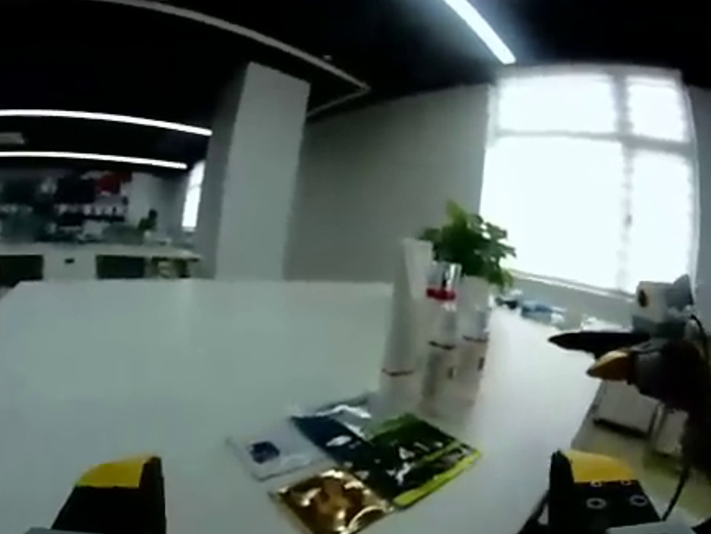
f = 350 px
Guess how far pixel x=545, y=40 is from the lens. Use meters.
2.088 m from the camera.
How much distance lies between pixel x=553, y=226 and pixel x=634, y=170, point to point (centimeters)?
approx 80.8 cm
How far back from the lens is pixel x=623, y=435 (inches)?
That's 55.3 in.
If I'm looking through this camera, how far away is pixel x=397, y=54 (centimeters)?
Approximately 286.6 cm.
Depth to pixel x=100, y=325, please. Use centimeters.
I'd say 47.6 cm.
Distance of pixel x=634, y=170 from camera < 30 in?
No
